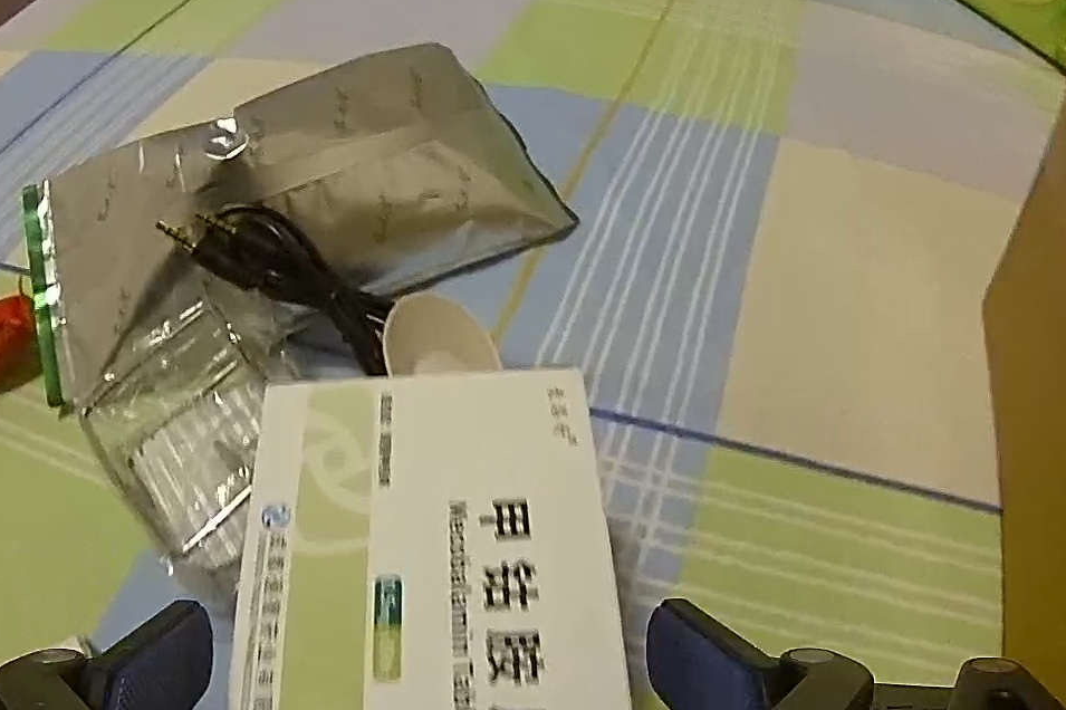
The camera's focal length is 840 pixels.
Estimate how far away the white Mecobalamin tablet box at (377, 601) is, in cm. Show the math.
True size: about 6.0 cm
Opposite edges: (244, 596), (619, 611)
Size in pixels = sqrt((619 - 244)^2 + (611 - 596)^2) = 375 px
Depth = focal length * true size / size in pixels = 840 * 6.0 / 375 = 13.4 cm
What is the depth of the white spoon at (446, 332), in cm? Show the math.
True size: about 3.1 cm
Opposite edges: (383, 336), (485, 330)
Size in pixels = sqrt((485 - 383)^2 + (336 - 330)^2) = 102 px
Depth = focal length * true size / size in pixels = 840 * 3.1 / 102 = 25.5 cm
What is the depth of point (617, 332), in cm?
26.9
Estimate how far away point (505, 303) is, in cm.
28.2
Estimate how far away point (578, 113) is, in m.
0.351
